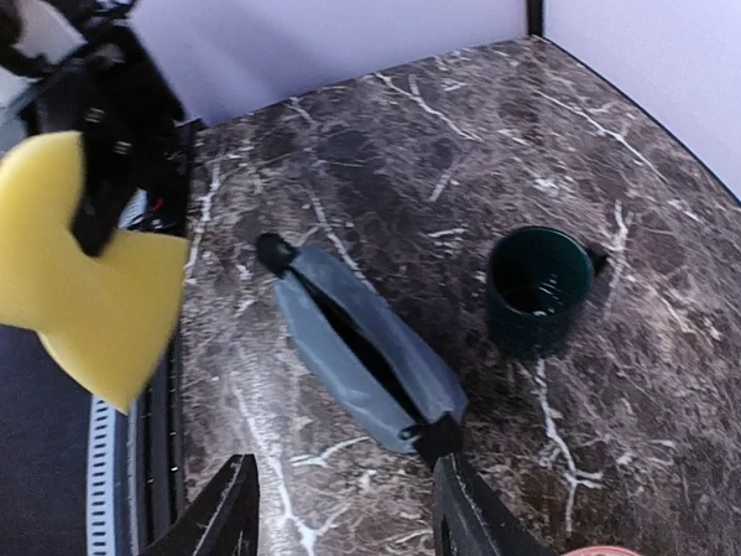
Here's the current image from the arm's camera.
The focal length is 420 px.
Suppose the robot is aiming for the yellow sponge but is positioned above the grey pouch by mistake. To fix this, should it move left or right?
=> Left
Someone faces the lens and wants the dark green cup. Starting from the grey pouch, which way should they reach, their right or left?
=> Left
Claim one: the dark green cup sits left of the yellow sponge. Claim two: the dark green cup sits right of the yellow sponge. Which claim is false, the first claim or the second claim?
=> The first claim
